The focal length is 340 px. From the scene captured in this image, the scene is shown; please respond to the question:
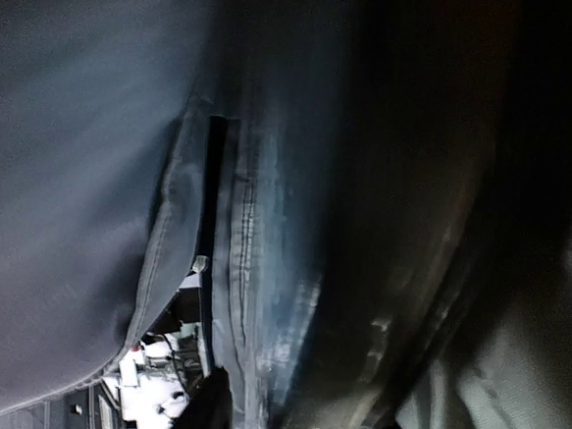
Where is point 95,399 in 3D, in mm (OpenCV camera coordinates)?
(-3281, 3199, 4574)

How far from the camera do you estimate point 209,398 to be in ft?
0.245

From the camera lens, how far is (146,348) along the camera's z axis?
135.55 inches

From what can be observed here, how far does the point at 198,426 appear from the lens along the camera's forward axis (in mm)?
64

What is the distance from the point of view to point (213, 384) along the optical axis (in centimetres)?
8.2

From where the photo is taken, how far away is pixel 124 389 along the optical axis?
123.36 inches

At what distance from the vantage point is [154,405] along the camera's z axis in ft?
10.290

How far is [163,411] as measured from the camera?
3110 millimetres

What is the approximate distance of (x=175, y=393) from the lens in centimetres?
326.3

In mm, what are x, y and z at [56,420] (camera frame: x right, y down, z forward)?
(-3651, 3300, 3794)

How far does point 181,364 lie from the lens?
10.763ft

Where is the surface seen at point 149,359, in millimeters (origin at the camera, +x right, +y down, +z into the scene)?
(-1530, 1637, 3336)
